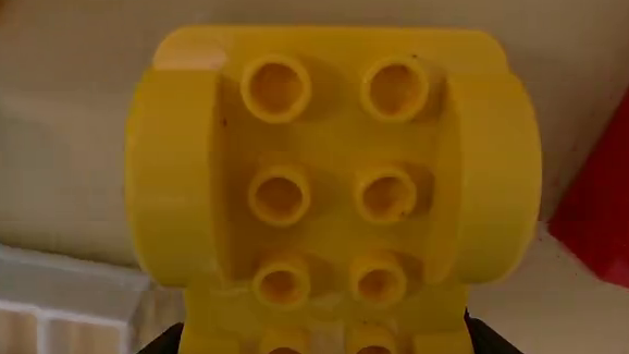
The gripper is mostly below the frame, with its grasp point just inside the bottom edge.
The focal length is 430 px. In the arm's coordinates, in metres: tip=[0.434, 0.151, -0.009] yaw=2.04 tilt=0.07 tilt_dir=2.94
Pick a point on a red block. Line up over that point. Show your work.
Red block: at (609, 216)
Going straight down, the gripper lands at: (327, 344)
Offset right in the image: about 0.053 m
Offset up in the image: about 0.032 m
Image right, in the arm's axes = (cos(yaw), sin(yaw)) = (cos(2.04), sin(2.04)) = (-0.452, 0.892)
Image up, in the arm's axes = (-sin(yaw), cos(yaw)) = (-0.892, -0.452)
Move = offset right * image right + offset up * image up = 0.053 * (-0.452, 0.892) + 0.032 * (-0.892, -0.452) = (-0.053, 0.033) m
Target = tip + move = (0.434, 0.151) + (-0.053, 0.033) = (0.381, 0.184) m
Length of the move = sqrt((-0.053)^2 + 0.033^2) = 0.062 m
Lined up already (within 0.02 m)? 0.062 >= 0.02, so no
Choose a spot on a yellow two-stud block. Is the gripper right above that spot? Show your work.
Yellow two-stud block: at (329, 178)
Going straight down, the gripper lands at: (327, 344)
Offset right in the image: about -0.001 m
Offset up in the image: about 0.045 m
Image right, in the arm's axes = (cos(yaw), sin(yaw)) = (cos(2.04), sin(2.04)) = (-0.452, 0.892)
Image up, in the arm's axes = (-sin(yaw), cos(yaw)) = (-0.892, -0.452)
Move = offset right * image right + offset up * image up = -0.001 * (-0.452, 0.892) + 0.045 * (-0.892, -0.452) = (-0.040, -0.021) m
Target = tip + move = (0.434, 0.151) + (-0.040, -0.021) = (0.394, 0.130) m
Length of the move = sqrt((-0.040)^2 + (-0.021)^2) = 0.045 m
Lined up (within 0.02 m)? 0.045 >= 0.02, so no
